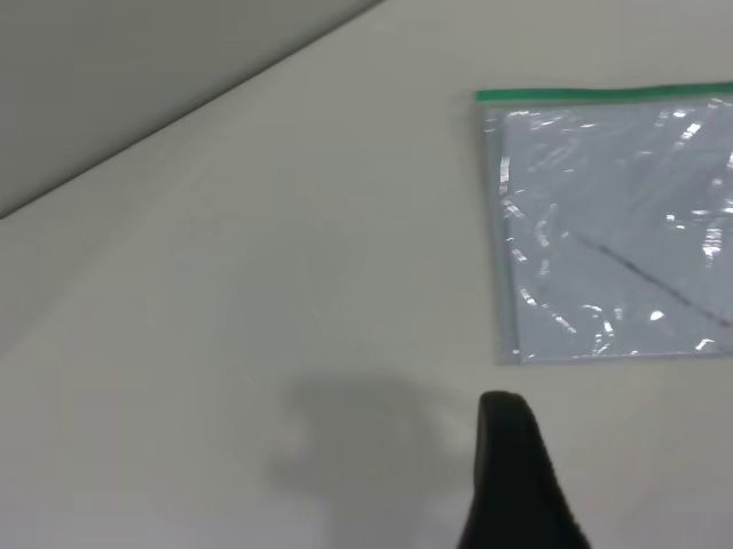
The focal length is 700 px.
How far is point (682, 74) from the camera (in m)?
0.63
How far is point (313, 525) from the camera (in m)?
0.57
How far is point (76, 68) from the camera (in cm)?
50.2
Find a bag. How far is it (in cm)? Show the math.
Location: (619, 230)
Edges: (604, 90), (612, 358)
Apparent span = sqrt((612 - 604)^2 + (358 - 90)^2) = 268 px
Real span ≈ 23.7 cm
Depth = focal length * real span / apparent span = 700 * 23.7 / 268 = 61.9 cm
